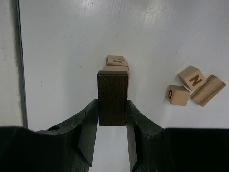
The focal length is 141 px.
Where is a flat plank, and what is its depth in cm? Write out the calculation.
Pixel: (208, 90)
Endpoints: (196, 102), (219, 78)
Apparent size = √((219 − 196)² + (102 − 78)²) = 33 px
Actual size ≈ 5.9 cm
Depth = focal length × actual size / apparent size = 141 × 5.9 / 33 = 25.2 cm
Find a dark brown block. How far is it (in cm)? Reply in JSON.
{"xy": [112, 97], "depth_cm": 14.6}
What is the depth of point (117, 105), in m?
0.149
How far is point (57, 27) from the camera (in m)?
0.243
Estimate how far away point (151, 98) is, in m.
0.290
